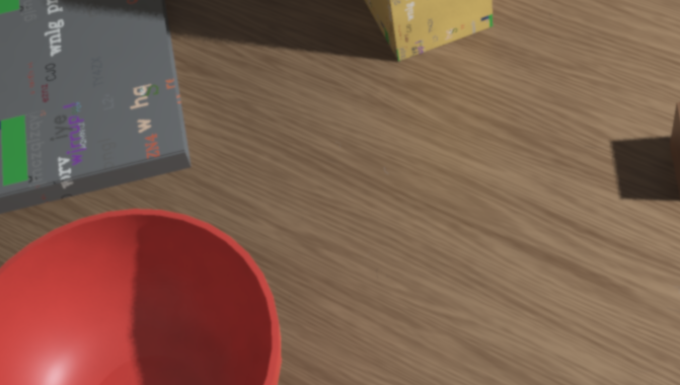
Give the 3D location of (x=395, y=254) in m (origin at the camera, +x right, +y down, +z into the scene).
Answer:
(0.028, 0.031, 0.578)

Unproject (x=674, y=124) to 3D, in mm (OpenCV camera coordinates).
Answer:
(166, -34, 576)

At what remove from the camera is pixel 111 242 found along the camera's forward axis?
21.50 inches

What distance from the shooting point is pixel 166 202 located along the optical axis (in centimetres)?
61.5

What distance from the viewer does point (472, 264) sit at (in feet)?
1.867

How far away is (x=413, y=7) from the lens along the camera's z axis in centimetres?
62.0

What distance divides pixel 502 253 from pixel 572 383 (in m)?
0.076

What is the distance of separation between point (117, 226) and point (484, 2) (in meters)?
0.241

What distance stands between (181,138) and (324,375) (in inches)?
6.20

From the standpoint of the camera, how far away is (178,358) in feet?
1.823

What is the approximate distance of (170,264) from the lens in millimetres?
552

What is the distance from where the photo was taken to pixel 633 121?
0.606 metres

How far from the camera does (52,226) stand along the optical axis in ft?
2.021

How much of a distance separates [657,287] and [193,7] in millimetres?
321

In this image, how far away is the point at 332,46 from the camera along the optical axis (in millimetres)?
663

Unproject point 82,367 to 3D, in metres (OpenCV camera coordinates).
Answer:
(-0.124, 0.084, 0.556)

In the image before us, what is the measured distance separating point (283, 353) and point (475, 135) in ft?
0.517
